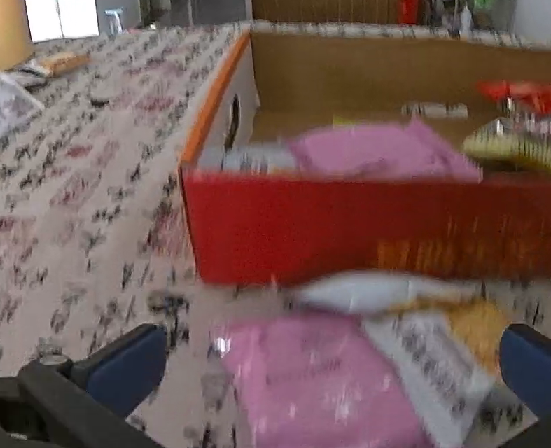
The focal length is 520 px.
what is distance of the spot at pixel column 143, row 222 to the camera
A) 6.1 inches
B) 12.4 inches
B
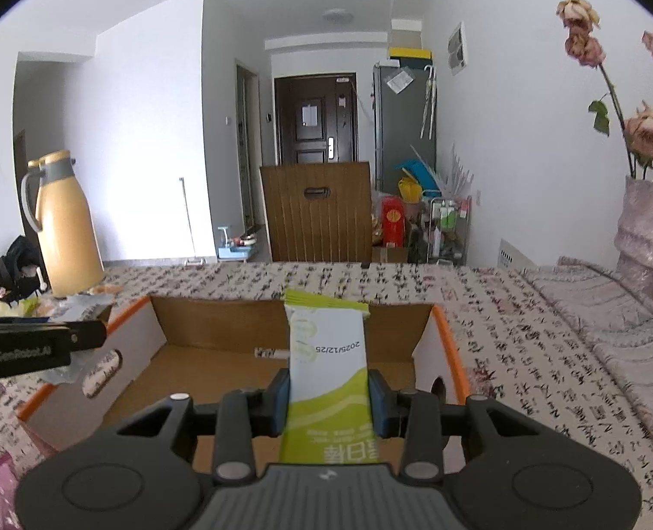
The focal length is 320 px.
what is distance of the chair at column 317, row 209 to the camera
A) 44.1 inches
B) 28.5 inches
A
